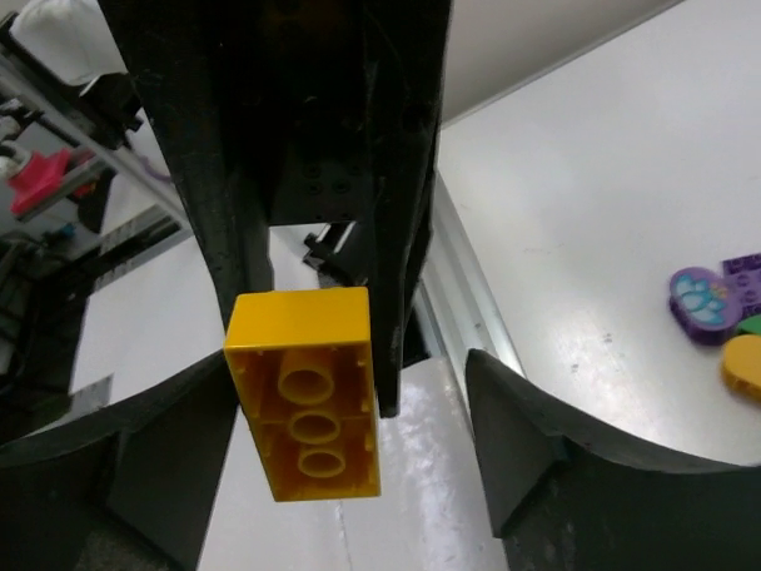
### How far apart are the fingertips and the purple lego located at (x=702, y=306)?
14.8 inches

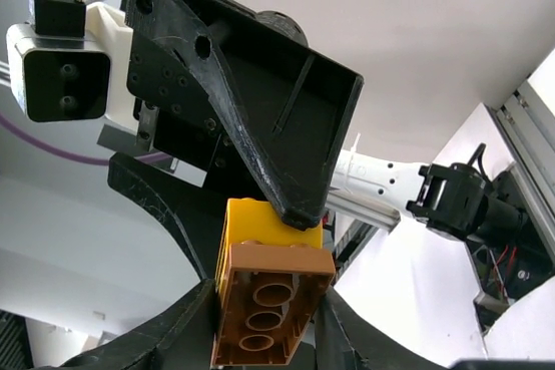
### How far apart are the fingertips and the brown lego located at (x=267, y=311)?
0.8 inches

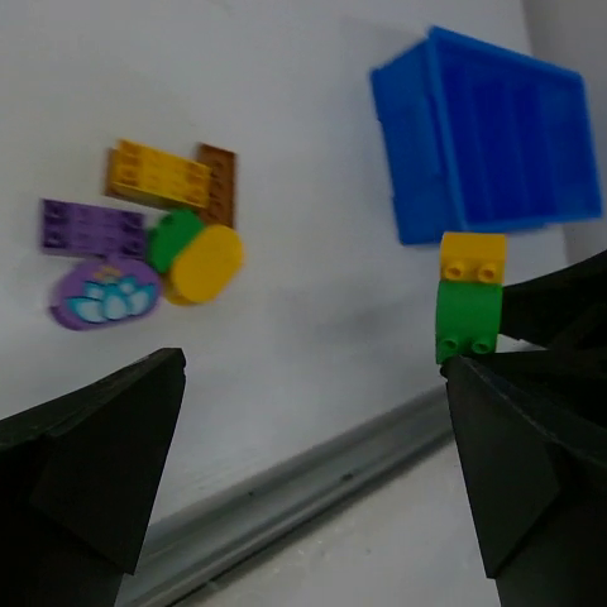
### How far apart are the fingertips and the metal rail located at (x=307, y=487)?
12.5 inches

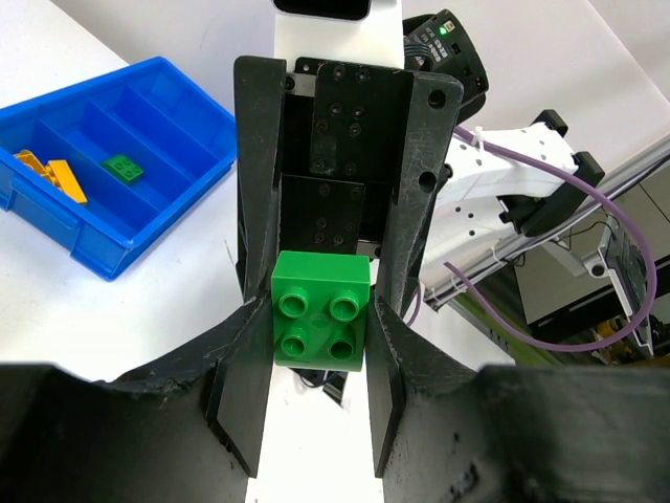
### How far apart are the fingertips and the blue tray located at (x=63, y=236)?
17.1 inches

